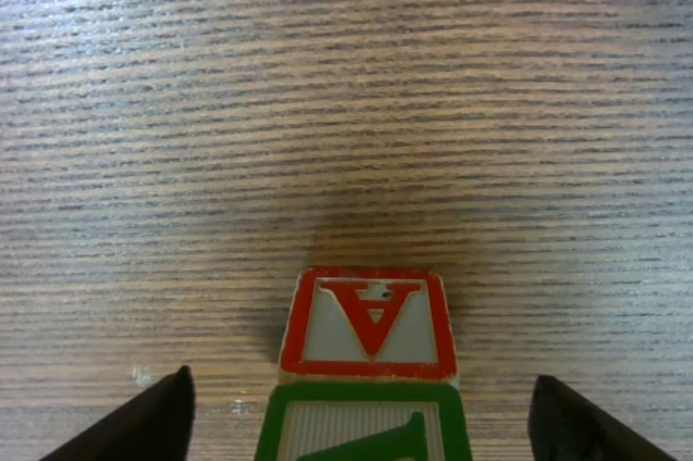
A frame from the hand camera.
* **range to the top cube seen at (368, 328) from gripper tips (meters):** 0.017
